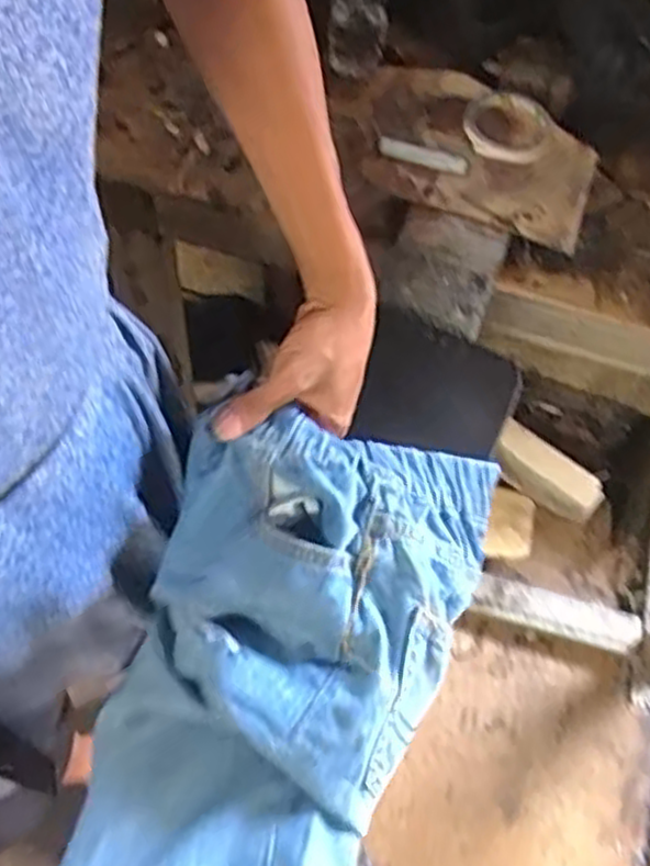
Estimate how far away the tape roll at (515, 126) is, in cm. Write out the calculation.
Opposite edges: (462, 124), (553, 124)
Real size: about 8.9 cm
Size in pixels = 553 - 462 = 91 px
Focal length: about 810 px
Depth = focal length * real size / size in pixels = 810 * 8.9 / 91 = 79.2 cm
